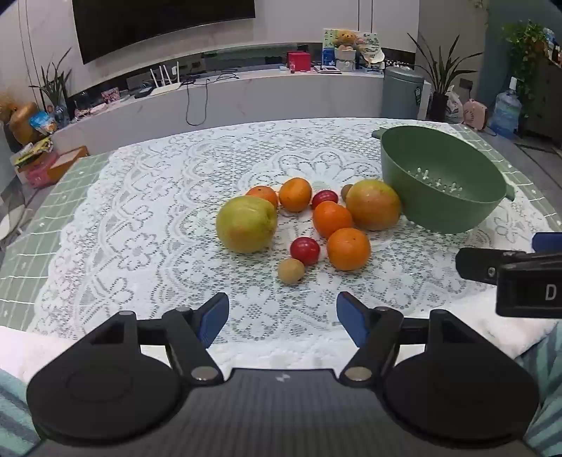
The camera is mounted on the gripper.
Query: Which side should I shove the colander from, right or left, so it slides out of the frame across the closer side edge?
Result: left
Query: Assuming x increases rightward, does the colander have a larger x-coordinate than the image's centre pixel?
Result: yes
